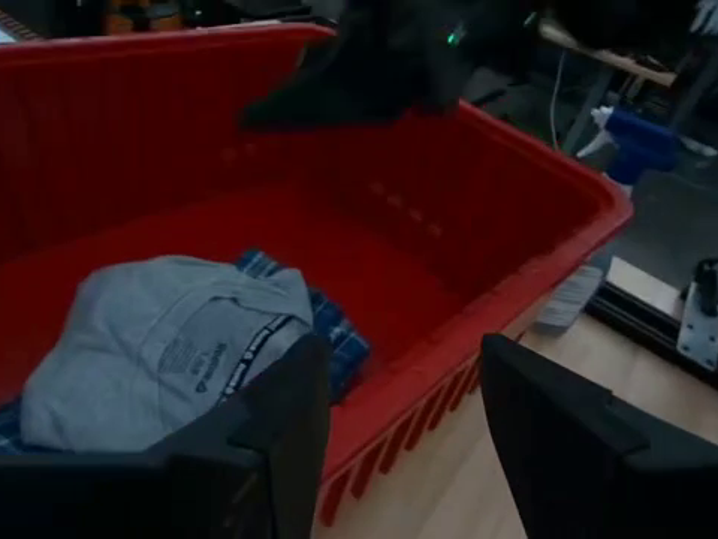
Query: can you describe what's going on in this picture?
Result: a big red plastic bin takes up most of the view, with a crumpled grey garment and some blue plaid fabric inside it. dark gripper fingers poke in from the bottom, and a blurry dark shape hangs over the bin. off to the right there's a blue and white spray bottle and some other bits of equipment.
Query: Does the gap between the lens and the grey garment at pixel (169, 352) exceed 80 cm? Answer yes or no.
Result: No
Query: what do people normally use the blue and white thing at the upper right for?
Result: spraying liquid, like a cleaner
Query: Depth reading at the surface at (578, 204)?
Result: 43.7 cm
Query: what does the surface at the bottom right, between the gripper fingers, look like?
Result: it's a light, wood-coloured surface.
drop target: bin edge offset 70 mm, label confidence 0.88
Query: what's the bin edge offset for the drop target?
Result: 70 mm
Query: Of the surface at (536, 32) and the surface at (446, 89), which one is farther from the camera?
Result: The surface at (536, 32)
